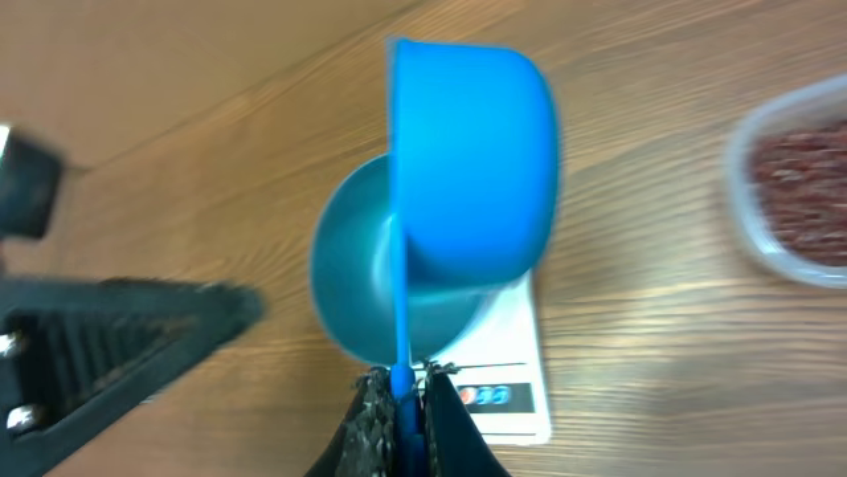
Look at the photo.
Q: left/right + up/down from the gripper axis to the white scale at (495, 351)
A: right: 2.4 inches, down: 6.4 inches
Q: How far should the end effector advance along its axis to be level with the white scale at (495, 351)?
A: approximately 8.3 inches
